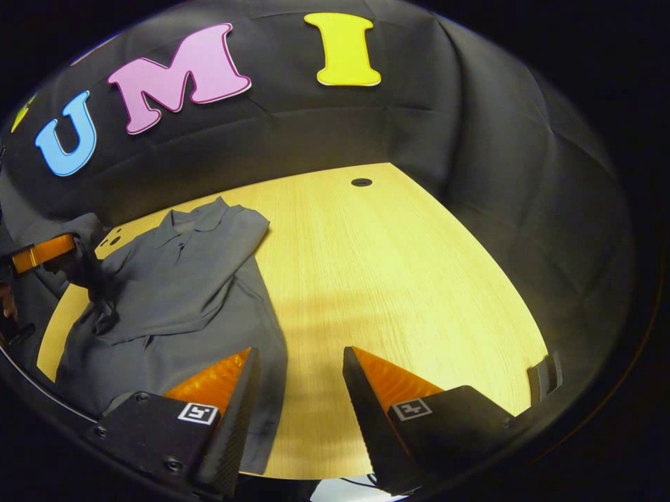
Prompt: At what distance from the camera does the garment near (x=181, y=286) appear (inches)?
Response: approximately 11.8in

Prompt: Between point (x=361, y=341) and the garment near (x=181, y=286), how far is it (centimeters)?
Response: approximately 29.6cm

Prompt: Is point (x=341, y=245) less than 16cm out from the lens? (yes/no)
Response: no

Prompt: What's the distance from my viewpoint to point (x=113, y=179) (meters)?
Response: approximately 0.395m

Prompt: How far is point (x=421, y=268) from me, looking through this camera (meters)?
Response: approximately 0.314m

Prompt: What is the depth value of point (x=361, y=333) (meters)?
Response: approximately 0.245m

